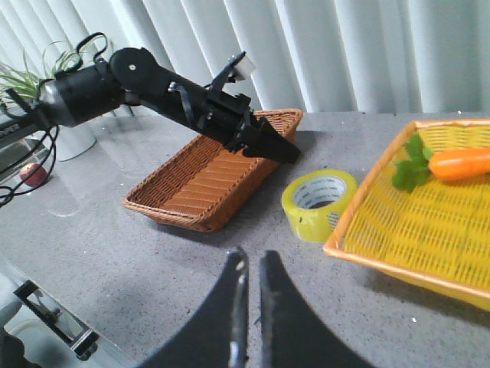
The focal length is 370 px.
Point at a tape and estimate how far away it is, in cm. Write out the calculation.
Position in the image: (315, 199)
Endpoints: (295, 233), (332, 169)
Size in pixels = sqrt((332 - 295)^2 + (233 - 169)^2) = 74 px
Actual size ≈ 11.5 cm
Depth = focal length * actual size / size in pixels = 370 * 11.5 / 74 = 57.5 cm
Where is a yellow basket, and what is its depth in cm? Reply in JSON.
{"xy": [426, 237], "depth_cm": 45.7}
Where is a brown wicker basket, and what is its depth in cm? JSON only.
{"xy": [197, 189], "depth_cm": 76.3}
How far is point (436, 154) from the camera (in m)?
0.521
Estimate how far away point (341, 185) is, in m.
0.552
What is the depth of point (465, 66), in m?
0.665
